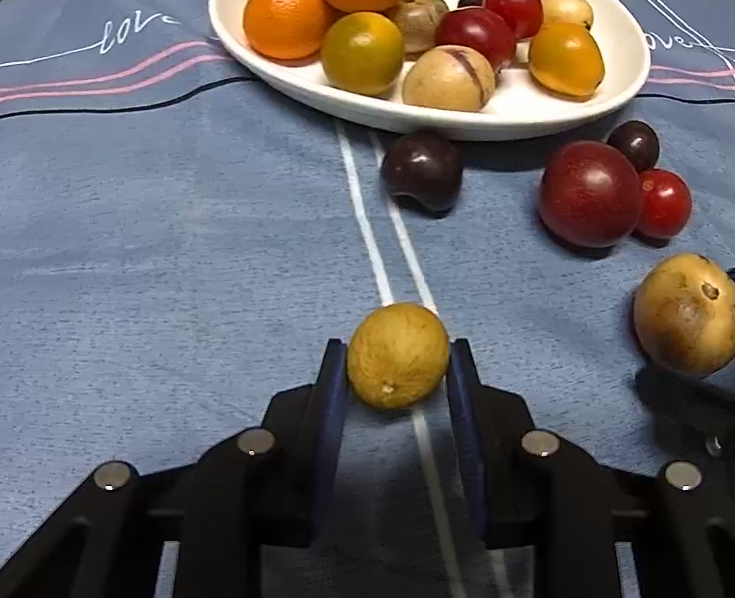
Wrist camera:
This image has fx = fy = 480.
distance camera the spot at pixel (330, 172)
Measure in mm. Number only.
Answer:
190
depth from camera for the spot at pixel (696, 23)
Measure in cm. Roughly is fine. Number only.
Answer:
29
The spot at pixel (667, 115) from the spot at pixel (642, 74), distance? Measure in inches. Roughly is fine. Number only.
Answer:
2
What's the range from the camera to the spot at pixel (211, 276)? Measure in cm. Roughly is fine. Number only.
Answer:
16
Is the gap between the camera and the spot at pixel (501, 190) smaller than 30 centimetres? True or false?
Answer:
True.
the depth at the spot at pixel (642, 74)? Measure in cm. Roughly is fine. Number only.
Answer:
19
